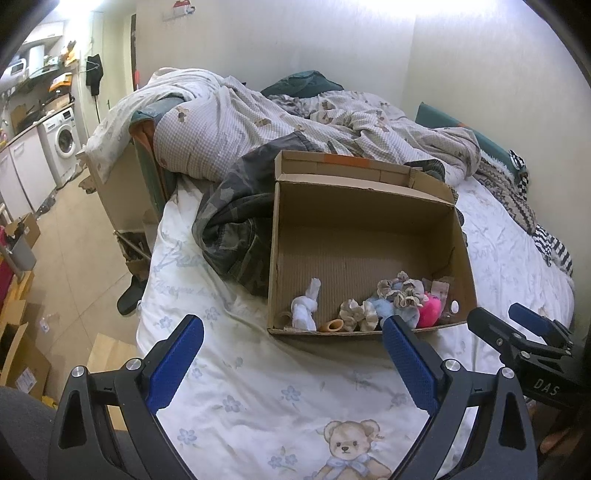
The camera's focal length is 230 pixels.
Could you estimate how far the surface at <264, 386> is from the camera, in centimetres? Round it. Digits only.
24
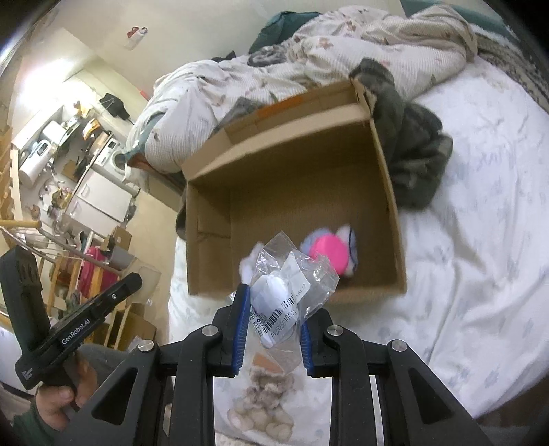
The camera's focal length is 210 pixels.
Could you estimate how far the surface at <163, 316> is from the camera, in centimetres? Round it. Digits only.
113
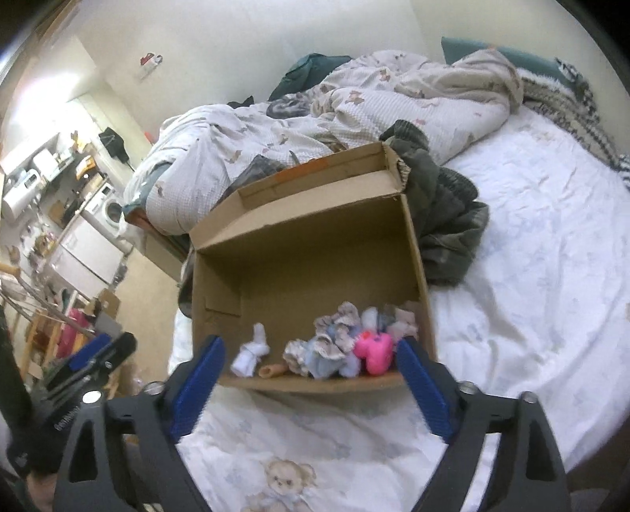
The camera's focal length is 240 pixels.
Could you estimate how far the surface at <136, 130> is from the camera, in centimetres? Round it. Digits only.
244
